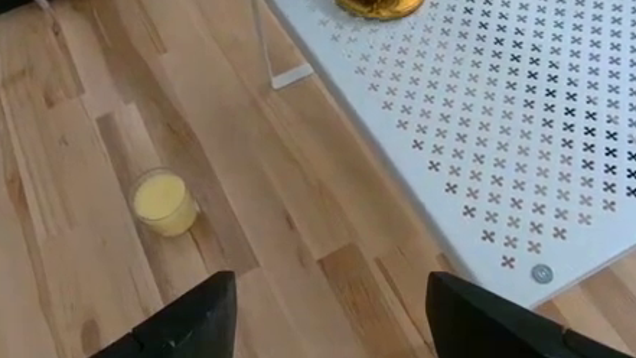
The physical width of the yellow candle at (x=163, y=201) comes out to 2 in.
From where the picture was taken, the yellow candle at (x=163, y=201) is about 16 in away.
